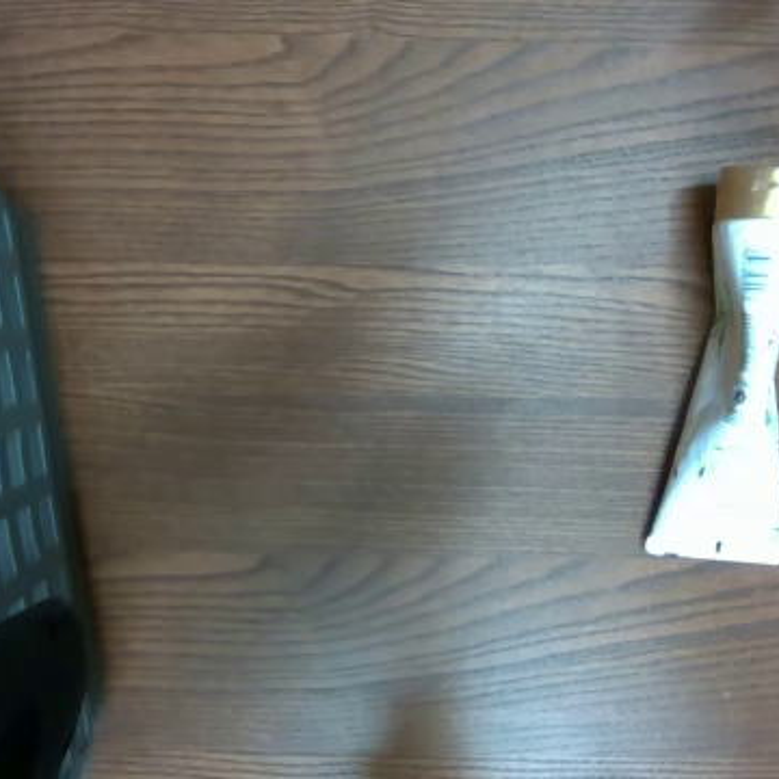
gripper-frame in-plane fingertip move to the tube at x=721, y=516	right: 0.149 metres, then down: 0.152 metres
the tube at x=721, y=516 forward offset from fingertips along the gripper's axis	0.237 metres
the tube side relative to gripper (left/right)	right
